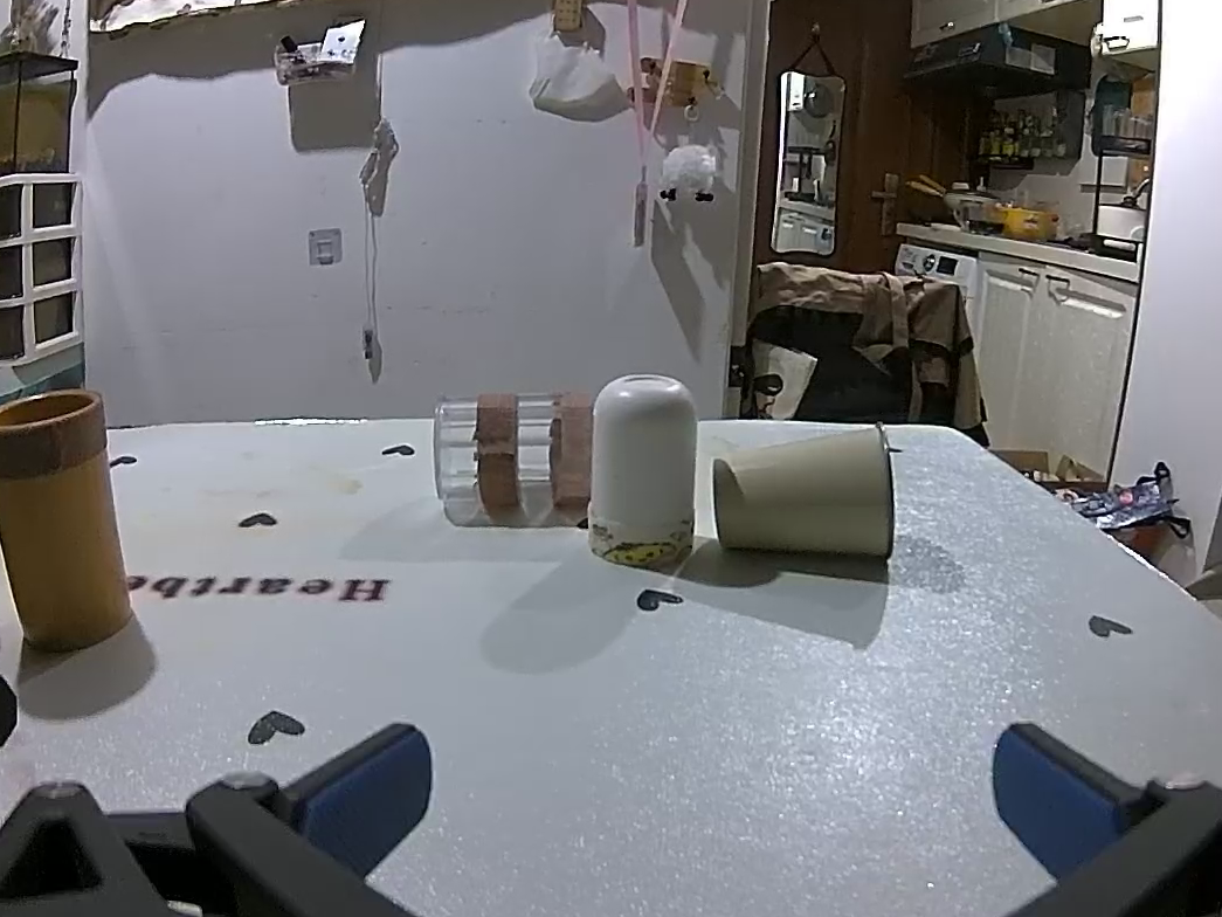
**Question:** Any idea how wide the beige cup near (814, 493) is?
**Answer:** 67 mm

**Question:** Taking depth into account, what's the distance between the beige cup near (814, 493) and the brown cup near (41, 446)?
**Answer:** 419 mm

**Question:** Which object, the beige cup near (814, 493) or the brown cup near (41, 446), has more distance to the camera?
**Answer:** the beige cup

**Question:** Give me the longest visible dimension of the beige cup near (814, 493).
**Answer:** 104 mm

